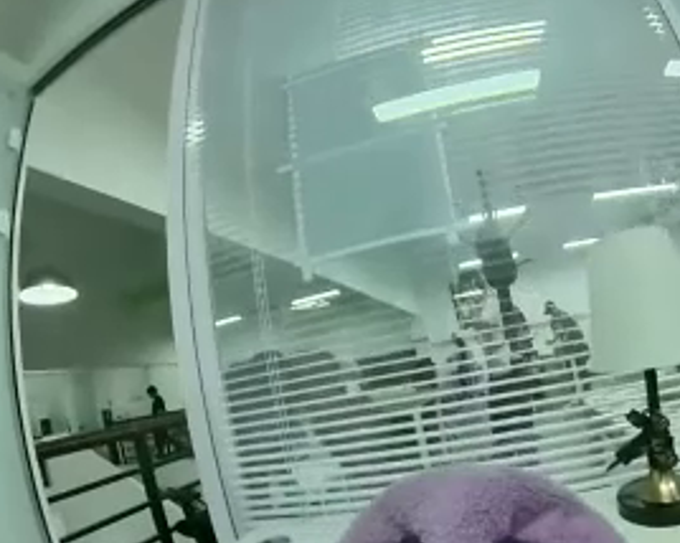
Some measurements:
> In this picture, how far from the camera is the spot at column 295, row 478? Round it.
69 cm.
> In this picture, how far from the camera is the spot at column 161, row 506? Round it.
181 cm.
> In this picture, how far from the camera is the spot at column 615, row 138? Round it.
56 cm.
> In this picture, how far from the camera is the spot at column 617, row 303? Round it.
37 cm.
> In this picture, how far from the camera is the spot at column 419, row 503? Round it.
9 cm.
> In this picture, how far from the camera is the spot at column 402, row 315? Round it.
66 cm.
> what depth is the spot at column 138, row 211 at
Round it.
227 cm.
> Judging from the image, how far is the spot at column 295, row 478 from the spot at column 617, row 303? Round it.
64 cm.
